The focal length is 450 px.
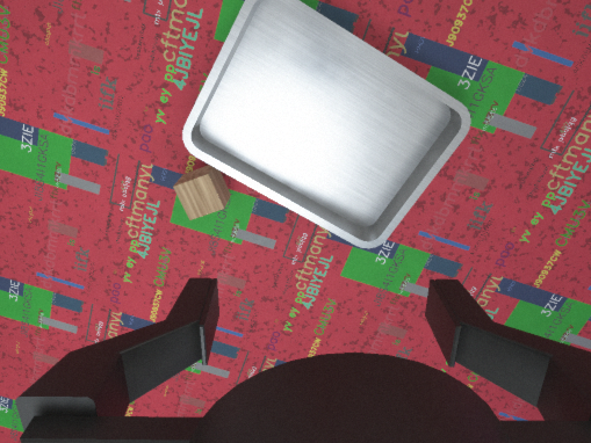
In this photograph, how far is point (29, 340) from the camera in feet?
1.780

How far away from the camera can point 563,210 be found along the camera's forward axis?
1.464ft

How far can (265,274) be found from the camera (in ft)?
1.608

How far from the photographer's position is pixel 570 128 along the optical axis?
16.27 inches

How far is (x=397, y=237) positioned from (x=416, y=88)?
5.89 inches

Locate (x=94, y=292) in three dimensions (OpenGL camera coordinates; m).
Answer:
(-0.231, -0.082, -0.510)

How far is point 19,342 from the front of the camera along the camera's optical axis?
1.788ft

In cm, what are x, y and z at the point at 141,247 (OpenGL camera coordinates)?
(-16.8, -2.8, -48.2)

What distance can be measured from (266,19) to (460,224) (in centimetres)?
27.1

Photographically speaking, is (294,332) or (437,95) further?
(294,332)

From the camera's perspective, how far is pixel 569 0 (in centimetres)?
37.0

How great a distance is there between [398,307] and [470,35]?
283 millimetres

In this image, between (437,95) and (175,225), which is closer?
(437,95)

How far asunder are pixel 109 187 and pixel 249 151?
0.152m

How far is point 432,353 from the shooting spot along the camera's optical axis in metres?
0.524

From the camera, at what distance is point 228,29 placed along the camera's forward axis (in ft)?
1.273
